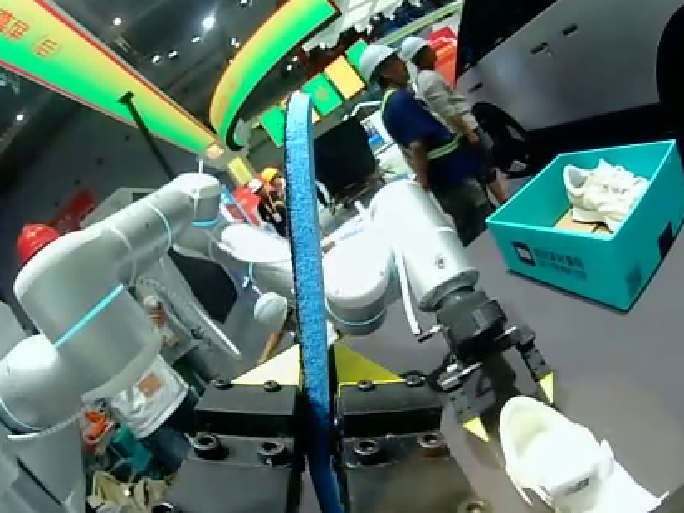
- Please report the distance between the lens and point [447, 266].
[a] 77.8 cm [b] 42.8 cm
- [b]
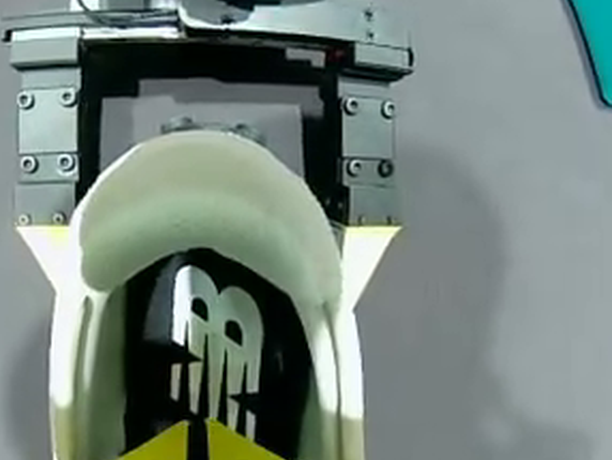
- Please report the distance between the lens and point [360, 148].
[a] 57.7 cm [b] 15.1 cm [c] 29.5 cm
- [b]
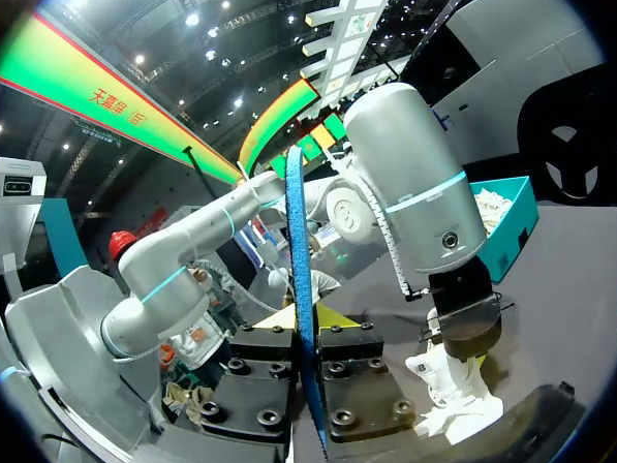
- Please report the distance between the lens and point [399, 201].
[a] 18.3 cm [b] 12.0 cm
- [a]
